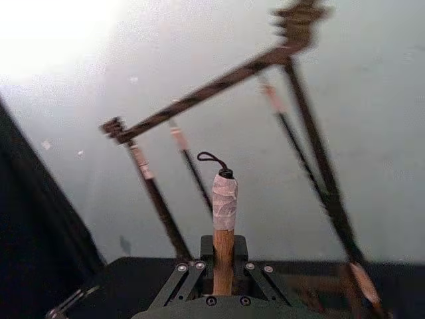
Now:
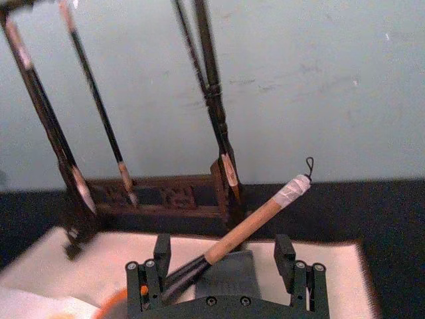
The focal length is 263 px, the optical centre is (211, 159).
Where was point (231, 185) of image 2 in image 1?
[369, 298]
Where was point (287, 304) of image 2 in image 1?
out of view
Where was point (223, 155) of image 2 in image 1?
[354, 266]
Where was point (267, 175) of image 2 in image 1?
[401, 252]
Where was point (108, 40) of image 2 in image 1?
[207, 129]
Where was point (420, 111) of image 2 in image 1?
out of view
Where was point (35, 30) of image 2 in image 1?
hidden
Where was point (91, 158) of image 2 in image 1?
[199, 231]
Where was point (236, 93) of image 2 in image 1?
[345, 165]
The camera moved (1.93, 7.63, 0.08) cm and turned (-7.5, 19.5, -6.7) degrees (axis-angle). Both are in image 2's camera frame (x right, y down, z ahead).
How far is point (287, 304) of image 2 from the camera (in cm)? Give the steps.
Same point in image 1: out of view, so can't triangulate
Depth by eye ≈ 25.3 cm
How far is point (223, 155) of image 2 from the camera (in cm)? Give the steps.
Same point in image 1: (354, 266)
Lens distortion: small
Without the rotation = (354, 266) rotated by (7.5, -19.5, 6.7) degrees = (240, 228)
Shift in y = 228 − 155 = 73 px
Pixels from centre = 228 − 159 = 69 px
Depth = (focal length × move down − pixels from centre × move ahead) / shift = (263 × 7.63 − 69 × 0.08) / 73 = (2006.69 − 5.52) / 73 = 2001.17 / 73 = 27.4 cm
